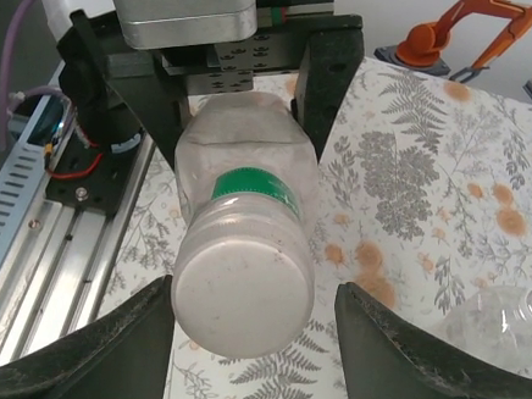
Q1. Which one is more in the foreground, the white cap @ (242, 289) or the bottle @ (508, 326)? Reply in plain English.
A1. The nearer one is the white cap.

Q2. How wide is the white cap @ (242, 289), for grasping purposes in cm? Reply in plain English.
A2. Approximately 3.7 centimeters.

